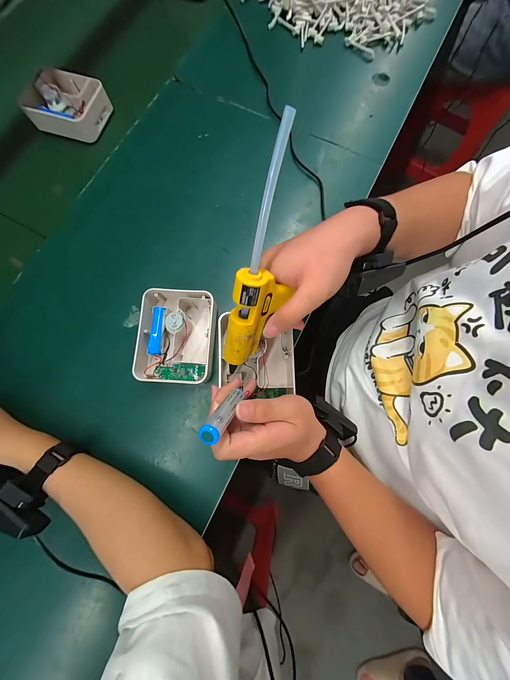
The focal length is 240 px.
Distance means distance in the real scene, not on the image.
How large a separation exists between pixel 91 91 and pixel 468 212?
0.644 metres

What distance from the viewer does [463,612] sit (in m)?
0.219

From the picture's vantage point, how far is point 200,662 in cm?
20.1

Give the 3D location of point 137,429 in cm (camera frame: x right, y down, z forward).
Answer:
(-17.1, 13.0, 35.1)

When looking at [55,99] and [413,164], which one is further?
[413,164]

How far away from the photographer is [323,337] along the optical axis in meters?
0.479

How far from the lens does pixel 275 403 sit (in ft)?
0.834

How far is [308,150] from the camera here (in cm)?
43.9

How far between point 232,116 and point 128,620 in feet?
2.345

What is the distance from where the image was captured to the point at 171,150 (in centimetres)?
43.7

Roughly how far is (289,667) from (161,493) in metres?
0.463

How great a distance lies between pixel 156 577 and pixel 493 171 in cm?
56.2

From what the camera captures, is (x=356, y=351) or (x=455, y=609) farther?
(x=356, y=351)

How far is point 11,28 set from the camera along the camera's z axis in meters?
0.542

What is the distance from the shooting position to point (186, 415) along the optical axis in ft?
1.118

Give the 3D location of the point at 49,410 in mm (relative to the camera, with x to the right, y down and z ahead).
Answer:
(-280, 97, 330)

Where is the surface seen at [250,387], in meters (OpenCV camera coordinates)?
(-0.005, 0.060, 0.304)

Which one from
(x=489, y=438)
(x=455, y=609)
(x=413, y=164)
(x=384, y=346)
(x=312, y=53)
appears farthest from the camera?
(x=413, y=164)

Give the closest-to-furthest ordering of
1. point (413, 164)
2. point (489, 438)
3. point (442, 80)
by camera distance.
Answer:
point (489, 438) → point (442, 80) → point (413, 164)

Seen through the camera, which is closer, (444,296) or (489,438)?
(489,438)

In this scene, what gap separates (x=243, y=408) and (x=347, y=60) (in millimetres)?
690

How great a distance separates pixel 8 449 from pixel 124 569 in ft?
0.628

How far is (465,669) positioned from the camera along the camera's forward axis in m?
0.216
